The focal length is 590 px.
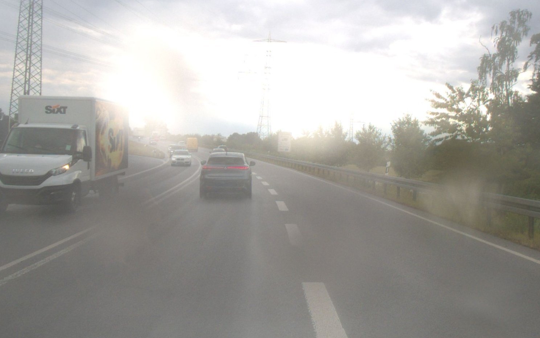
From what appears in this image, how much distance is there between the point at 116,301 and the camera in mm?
6154

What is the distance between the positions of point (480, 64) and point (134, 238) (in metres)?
52.1

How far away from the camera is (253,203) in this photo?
60.5 ft

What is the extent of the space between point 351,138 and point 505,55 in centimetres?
1637

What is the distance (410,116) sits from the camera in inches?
1527

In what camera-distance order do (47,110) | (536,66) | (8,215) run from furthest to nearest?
(536,66) → (47,110) → (8,215)

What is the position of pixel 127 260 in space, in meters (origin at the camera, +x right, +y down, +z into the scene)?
(-2.07, 1.26, 8.55)

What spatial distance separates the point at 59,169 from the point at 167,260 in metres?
8.05

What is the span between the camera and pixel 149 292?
21.5 ft

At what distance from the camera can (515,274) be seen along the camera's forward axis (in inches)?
303

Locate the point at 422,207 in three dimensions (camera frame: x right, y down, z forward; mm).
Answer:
(4410, 1072, 16948)

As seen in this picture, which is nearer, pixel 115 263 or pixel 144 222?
pixel 115 263

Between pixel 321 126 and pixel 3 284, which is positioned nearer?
pixel 3 284

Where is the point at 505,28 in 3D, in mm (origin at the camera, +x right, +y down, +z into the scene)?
(23011, -13120, 56574)

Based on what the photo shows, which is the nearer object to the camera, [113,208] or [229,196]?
[113,208]

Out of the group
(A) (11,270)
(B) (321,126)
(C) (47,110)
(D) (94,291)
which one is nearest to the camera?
(D) (94,291)

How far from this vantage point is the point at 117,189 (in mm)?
20002

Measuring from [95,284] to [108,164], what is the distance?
1129 centimetres

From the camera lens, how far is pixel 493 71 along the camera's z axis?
55431 mm

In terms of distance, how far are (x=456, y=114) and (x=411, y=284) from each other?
2324 cm

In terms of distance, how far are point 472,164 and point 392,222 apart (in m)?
18.1

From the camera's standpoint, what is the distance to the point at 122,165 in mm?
19527

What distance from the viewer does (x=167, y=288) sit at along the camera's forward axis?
6.67 meters
